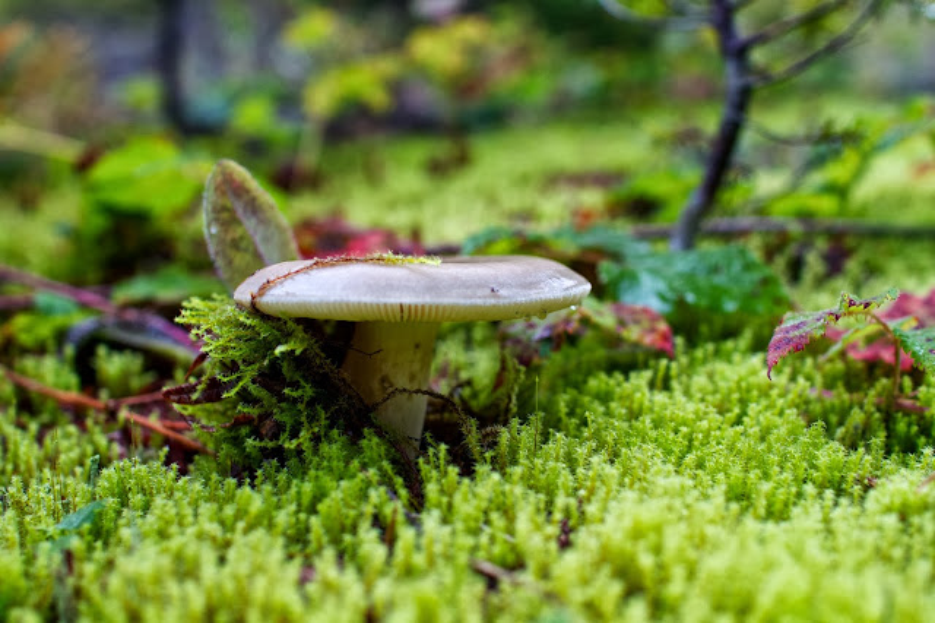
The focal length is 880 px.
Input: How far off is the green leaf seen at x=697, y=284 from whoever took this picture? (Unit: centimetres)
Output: Roughly 26.2 cm.
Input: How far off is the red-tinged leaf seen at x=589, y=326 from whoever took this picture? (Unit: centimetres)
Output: Roughly 25.9 cm.
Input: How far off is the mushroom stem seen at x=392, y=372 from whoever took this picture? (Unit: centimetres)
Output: Roughly 21.0 cm.
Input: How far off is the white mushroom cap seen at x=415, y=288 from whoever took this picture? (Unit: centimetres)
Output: Roughly 17.2 cm.
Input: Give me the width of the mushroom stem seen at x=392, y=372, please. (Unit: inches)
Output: Roughly 0.8 in.
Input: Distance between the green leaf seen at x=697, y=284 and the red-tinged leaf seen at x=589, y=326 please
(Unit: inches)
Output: Roughly 1.4 in.
